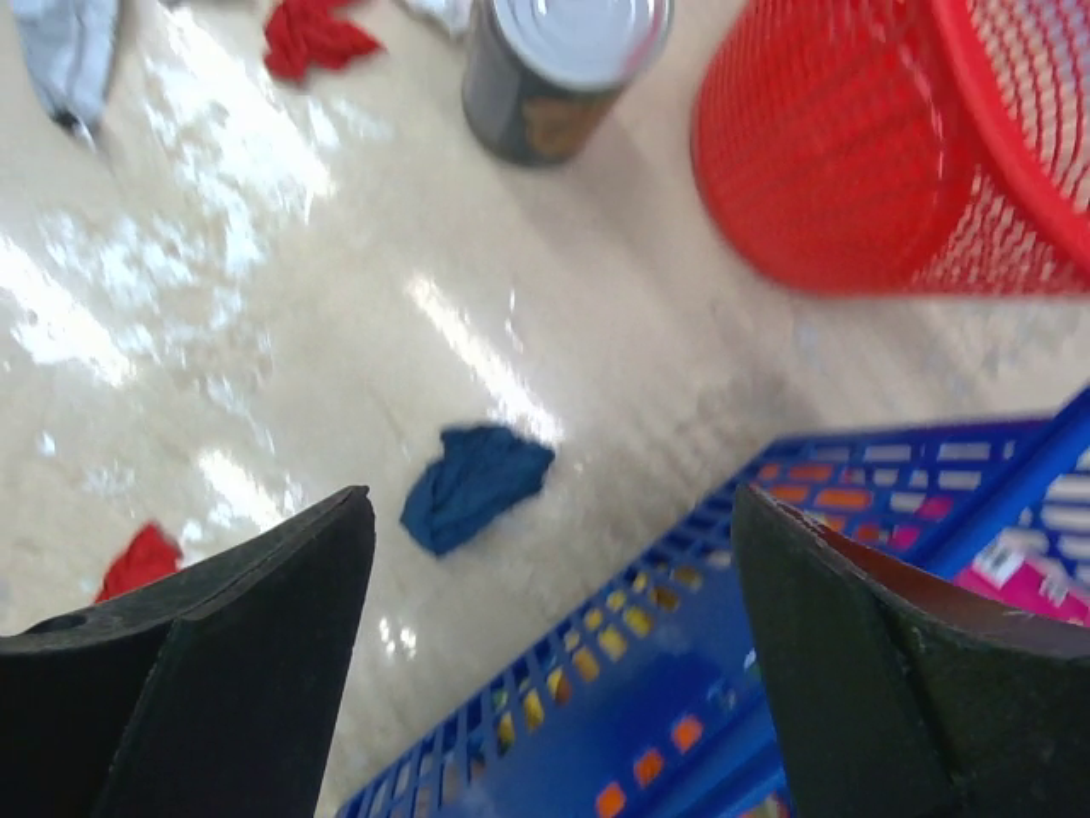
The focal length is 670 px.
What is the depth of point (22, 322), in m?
0.312
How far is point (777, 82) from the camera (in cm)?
26.7
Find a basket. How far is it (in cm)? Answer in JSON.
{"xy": [891, 145], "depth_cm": 21.7}
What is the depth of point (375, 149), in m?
0.344
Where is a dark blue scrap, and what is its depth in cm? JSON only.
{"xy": [489, 467], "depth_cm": 34.6}
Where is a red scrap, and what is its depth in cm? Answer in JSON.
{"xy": [304, 34], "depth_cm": 32.5}
